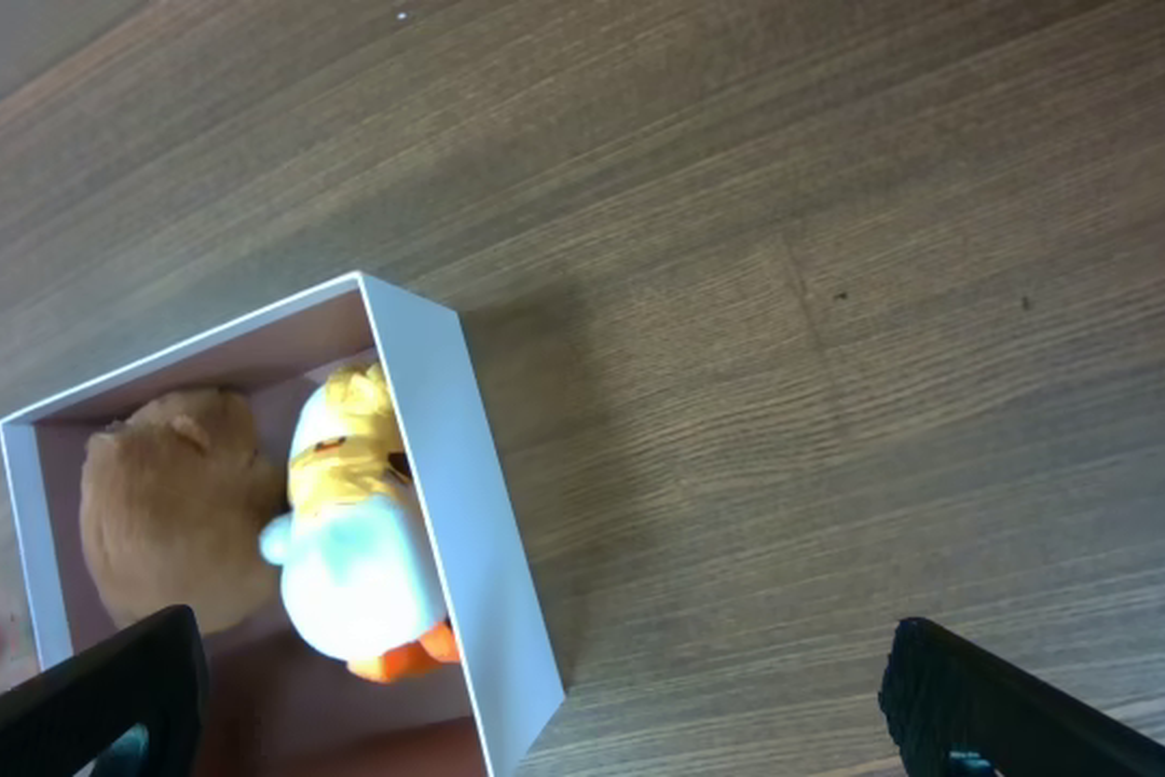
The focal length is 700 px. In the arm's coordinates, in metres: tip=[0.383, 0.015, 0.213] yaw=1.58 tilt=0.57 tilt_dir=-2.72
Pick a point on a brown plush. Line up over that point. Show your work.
Brown plush: pixel (182, 484)
Going straight down, the gripper lands at: (684, 507)
Gap right in the image ≈ -0.201 m
Gap up in the image ≈ 0.010 m
Image right, in the arm's axes = (cos(yaw), sin(yaw)) = (cos(1.58), sin(1.58)) = (-0.009, 1.000)
Image up, in the arm's axes = (-sin(yaw), cos(yaw)) = (-1.000, -0.009)
Move = gap right × image right + gap up × image up = -0.201 × (-0.009, 1.000) + 0.010 × (-1.000, -0.009) = (-0.008, -0.201) m
Target = tip + move = (0.383, 0.015) + (-0.008, -0.201) = (0.375, -0.186) m
Length of the move = √((-0.008)² + (-0.201)²) = 0.201 m
Lined up before the move (within 0.02 m)? 0.201 ≥ 0.02, so no
